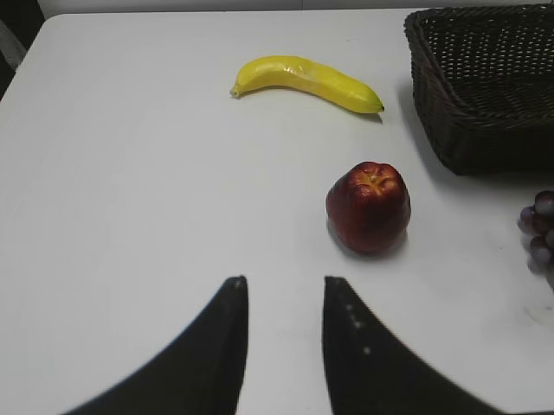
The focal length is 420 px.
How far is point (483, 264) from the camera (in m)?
0.366
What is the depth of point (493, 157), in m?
0.397
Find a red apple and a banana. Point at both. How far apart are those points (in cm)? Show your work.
Red apple: at (368, 206), depth ≈ 33.3 cm
Banana: at (307, 80), depth ≈ 50.7 cm
Offset across the image ≈ 14.8 cm
Depth offset = 50.7 - 33.3 = 17.4 cm
Total distance = √(offset across the image² + depth offset²) = √(14.8² + 17.4²) = 22.8 cm
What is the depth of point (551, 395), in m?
0.297
